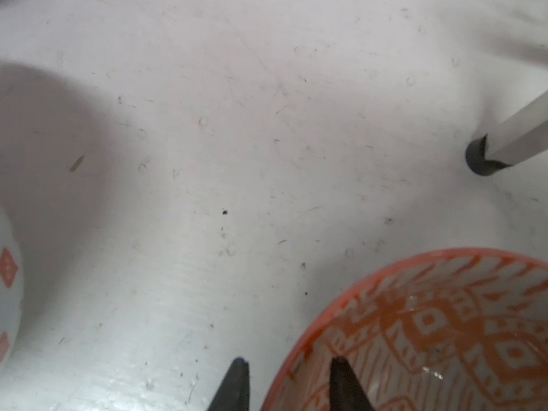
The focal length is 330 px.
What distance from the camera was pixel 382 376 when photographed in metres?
0.118

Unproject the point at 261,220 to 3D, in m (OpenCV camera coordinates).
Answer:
(-0.005, 0.006, 0.142)

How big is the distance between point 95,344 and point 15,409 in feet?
0.116

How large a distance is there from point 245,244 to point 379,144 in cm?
7.2

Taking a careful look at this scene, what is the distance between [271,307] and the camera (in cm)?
13.8

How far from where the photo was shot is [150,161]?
0.145 m

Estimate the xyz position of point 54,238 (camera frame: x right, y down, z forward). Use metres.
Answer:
(-0.091, 0.012, 0.143)

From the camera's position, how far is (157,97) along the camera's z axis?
5.85 inches

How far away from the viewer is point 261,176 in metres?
0.144

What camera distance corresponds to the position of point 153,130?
0.482 feet

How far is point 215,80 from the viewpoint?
0.149m

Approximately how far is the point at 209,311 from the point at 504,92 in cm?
16.1

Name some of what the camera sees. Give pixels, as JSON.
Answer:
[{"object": "orange-patterned bowl", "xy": [508, 379]}]

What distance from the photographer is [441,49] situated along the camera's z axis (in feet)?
0.489

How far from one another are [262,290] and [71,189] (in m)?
0.091
